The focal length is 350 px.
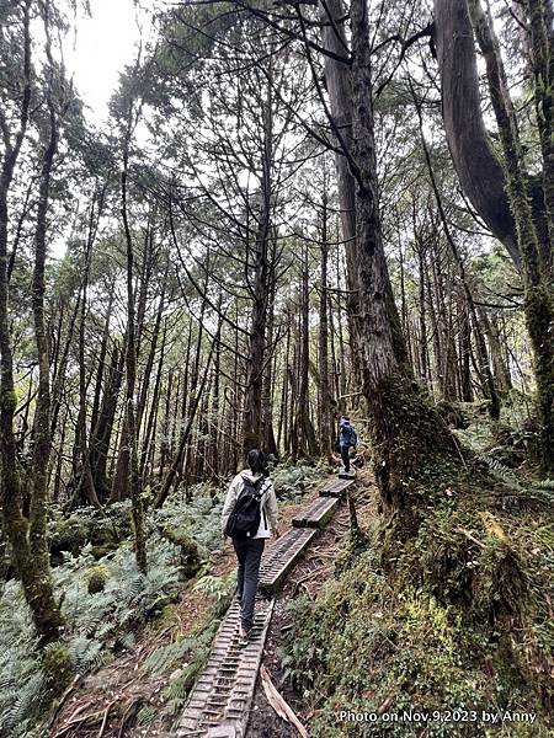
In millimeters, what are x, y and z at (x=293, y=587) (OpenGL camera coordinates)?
(207, -2720, -4402)

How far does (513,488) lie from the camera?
10.5 feet

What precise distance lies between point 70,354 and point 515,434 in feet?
49.9

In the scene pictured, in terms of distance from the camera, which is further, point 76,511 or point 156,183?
point 76,511

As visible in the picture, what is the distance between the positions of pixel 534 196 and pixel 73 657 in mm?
7979

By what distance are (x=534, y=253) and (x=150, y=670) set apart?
592 centimetres

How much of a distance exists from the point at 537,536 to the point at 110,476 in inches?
744

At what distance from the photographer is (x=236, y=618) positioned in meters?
4.01

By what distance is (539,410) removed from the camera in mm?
3475

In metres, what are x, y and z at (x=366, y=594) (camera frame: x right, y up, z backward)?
(0.83, -2.10, -3.29)

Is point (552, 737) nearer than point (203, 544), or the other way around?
point (552, 737)

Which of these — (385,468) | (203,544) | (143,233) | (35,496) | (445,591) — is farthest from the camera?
(143,233)

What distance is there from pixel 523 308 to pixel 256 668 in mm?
4296

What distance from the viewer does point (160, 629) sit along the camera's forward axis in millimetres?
4605

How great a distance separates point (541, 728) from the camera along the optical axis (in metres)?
1.88

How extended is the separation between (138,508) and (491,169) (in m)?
7.24

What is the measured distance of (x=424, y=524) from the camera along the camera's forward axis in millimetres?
3062

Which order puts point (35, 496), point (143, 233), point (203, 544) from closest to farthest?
point (35, 496) → point (203, 544) → point (143, 233)

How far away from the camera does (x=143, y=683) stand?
3.60m

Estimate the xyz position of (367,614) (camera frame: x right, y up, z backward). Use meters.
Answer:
(0.79, -2.15, -3.10)

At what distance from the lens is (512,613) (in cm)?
229

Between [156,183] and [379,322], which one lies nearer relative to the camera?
[379,322]

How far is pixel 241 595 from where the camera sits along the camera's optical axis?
3.79 metres
